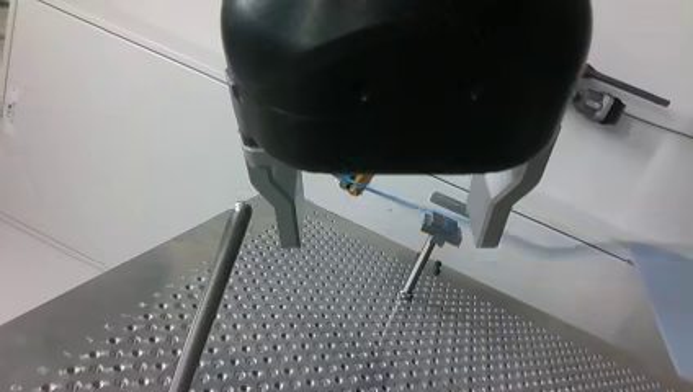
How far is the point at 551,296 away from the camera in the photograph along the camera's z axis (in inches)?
46.15

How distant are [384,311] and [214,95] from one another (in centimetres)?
89.1

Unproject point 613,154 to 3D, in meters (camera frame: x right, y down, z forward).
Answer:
(0.681, -0.149, 1.299)

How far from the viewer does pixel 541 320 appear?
2.302 feet

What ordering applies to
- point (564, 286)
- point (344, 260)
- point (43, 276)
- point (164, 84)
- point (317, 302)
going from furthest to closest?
point (43, 276) → point (164, 84) → point (564, 286) → point (344, 260) → point (317, 302)

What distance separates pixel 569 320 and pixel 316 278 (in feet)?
2.772

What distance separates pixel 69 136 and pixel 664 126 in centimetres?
158.5

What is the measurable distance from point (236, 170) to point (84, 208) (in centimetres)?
51.8

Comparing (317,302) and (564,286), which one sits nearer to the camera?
(317,302)

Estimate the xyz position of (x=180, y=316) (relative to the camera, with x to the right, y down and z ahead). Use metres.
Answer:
(-0.145, 0.088, 0.419)

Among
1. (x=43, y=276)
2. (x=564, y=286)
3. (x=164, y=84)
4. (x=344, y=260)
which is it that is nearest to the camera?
(x=344, y=260)

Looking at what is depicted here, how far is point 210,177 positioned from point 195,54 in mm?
326

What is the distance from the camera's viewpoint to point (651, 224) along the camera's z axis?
1318 millimetres

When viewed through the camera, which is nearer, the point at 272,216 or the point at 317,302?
the point at 317,302

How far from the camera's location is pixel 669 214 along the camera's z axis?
1.301 m

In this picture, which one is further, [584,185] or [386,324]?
[584,185]

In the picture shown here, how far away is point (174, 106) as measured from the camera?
129.1 centimetres

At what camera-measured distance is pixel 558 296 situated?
1.168 metres

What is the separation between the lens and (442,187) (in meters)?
1.169

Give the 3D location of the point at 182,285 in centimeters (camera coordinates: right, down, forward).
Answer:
(-15.6, 6.8, 45.8)

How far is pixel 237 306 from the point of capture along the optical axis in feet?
1.520

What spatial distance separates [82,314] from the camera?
0.377 m

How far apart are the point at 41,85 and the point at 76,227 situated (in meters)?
0.414
